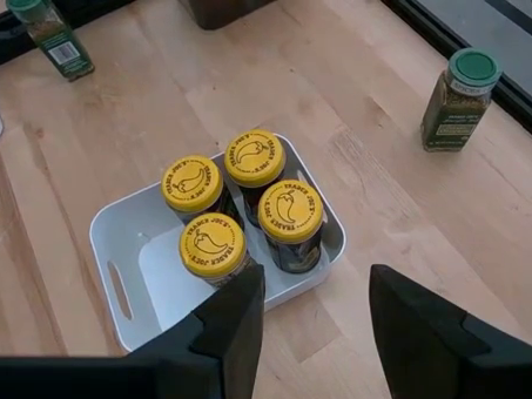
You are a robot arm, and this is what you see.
### Compute the distance along the gripper's forward axis from the finger tips to the white tray @ column 135, row 227. (Unit: cm) Answer in JSON.
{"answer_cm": 25.2}

### How far is it, along the gripper's heading, from the fingertips to the green-lidded spice jar @ column 462, row 94? (Unit: cm) Answer in JSON.
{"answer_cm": 25.8}

### Q: lateral offset of the white tray @ column 135, row 227 from the end effector's fingertips. (Unit: cm) Answer in JSON. Count right as positive.
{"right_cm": -15.5}

### Which way, up or down in the wrist camera picture, should the jaws move so they point straight at the green-lidded spice jar @ column 462, row 94? Answer in JSON.
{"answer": "up"}

### Would you need to slide right to line up with the lid @ column 256, row 156? Answer in JSON.
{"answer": false}

### Should the TCP slide left or right to align with the green-lidded spice jar @ column 462, row 94? Answer in JSON.
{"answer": "right"}

